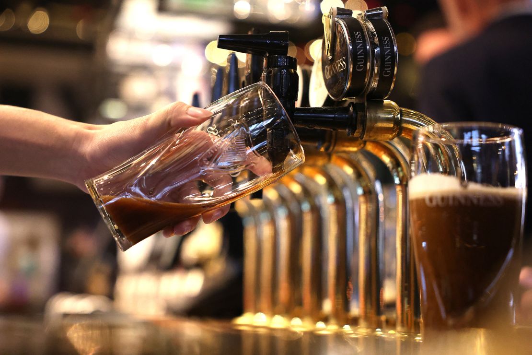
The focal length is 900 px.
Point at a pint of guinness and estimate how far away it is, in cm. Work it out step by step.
Position in the image: (468, 223)
Edges: (466, 327), (469, 124)
Size in pixels = sqrt((469 - 466)^2 + (327 - 124)^2) = 203 px
Actual size: about 15.9 cm
Distance from the camera = focal length * actual size / size in pixels = 900 * 15.9 / 203 = 70.5 cm
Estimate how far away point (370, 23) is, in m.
0.856
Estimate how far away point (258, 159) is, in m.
0.805
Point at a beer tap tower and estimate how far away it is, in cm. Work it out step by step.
Position in the image: (351, 129)
Edges: (324, 17), (415, 331)
Size in pixels = sqrt((415 - 324)^2 + (331 - 17)^2) = 327 px
Actual size: about 31.3 cm
Distance from the camera = focal length * actual size / size in pixels = 900 * 31.3 / 327 = 86.1 cm
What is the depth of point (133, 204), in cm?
81.5
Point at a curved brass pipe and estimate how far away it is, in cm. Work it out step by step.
Position in the image: (364, 241)
Edges: (358, 154), (369, 326)
Size in pixels = sqrt((369 - 358)^2 + (326 - 154)^2) = 172 px
Actual size: about 18.5 cm
Distance from the camera = focal length * actual size / size in pixels = 900 * 18.5 / 172 = 96.8 cm
